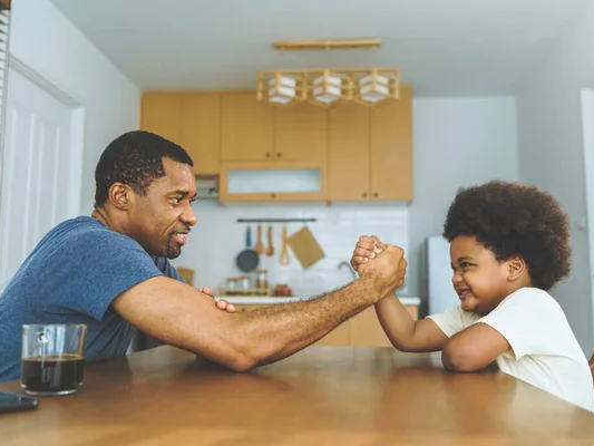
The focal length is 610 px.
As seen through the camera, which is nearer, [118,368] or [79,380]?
[79,380]

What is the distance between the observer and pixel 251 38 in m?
3.74

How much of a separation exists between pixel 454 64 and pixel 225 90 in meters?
1.71

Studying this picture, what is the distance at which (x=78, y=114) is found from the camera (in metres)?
3.81

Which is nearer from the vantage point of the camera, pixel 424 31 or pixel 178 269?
pixel 424 31

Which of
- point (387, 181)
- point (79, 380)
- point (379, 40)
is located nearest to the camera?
point (79, 380)

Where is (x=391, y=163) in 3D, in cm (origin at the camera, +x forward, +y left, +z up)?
(448, -70, 44)

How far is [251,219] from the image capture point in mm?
4816

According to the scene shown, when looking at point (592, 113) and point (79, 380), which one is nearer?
point (79, 380)

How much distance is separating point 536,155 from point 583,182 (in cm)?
90

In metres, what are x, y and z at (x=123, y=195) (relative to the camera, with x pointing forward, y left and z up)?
(1.48, 0.42, 0.07)

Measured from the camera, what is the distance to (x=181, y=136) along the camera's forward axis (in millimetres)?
4675

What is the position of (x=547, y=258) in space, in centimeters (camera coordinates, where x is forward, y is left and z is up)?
(145, -60, -8)

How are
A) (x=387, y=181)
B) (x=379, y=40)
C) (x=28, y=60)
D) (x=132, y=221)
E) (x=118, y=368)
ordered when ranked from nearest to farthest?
(x=118, y=368)
(x=132, y=221)
(x=28, y=60)
(x=379, y=40)
(x=387, y=181)

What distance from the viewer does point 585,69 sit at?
3408 mm

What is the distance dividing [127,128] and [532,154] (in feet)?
9.70

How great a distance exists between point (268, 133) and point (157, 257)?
9.80 feet

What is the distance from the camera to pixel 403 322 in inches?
60.3

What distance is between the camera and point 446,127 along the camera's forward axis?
4.85 metres

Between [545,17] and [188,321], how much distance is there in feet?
10.3

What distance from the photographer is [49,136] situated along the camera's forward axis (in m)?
3.52

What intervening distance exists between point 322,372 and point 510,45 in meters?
3.35

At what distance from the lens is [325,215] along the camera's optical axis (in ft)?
15.7
